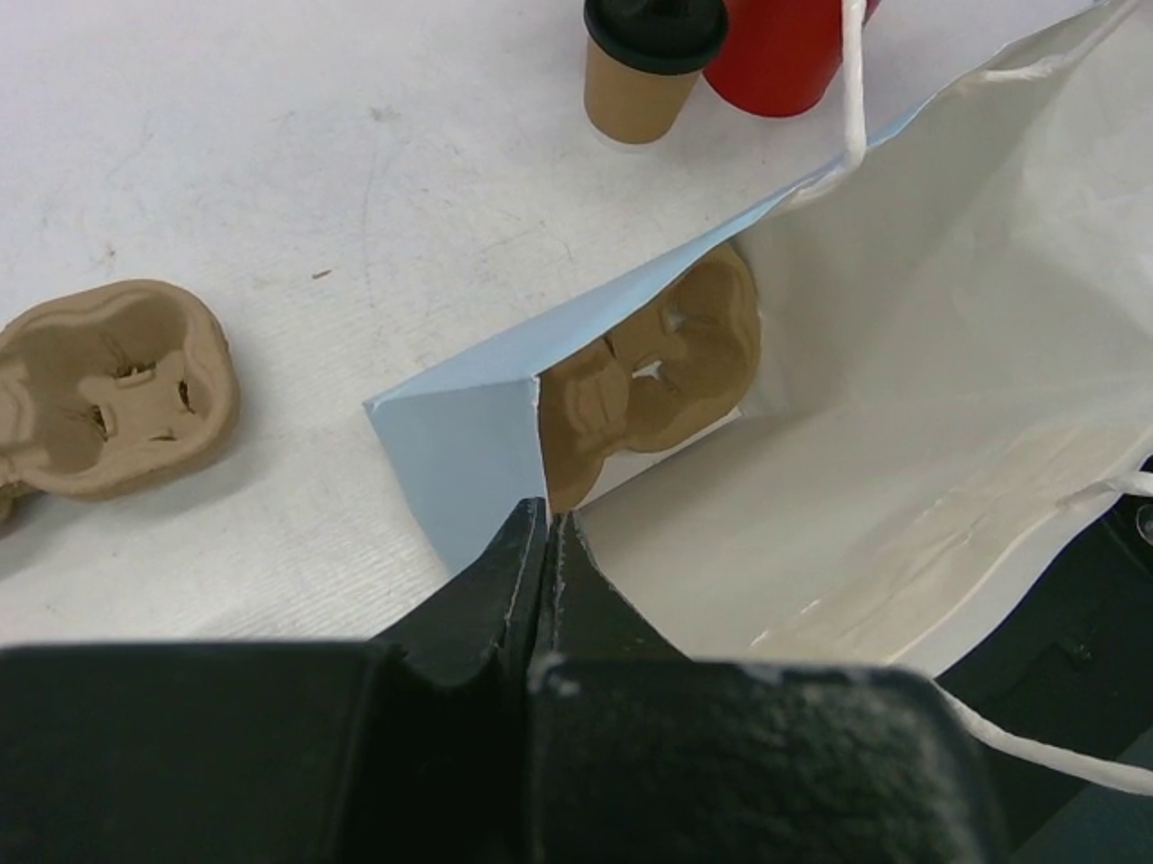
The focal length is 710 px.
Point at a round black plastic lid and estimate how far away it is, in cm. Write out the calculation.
Pixel: (662, 36)
Edge pixels: (591, 37), (725, 37)
Size in pixels = 725 − 591 = 134 px
Physical size ≈ 7.9 cm
Distance = focal length × physical size ÷ size in pixels = 710 × 7.9 ÷ 134 = 41.9 cm
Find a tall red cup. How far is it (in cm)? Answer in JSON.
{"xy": [775, 67], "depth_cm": 48.9}
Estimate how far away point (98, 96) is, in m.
0.454
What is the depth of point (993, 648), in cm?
42.9
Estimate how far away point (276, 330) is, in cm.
42.4
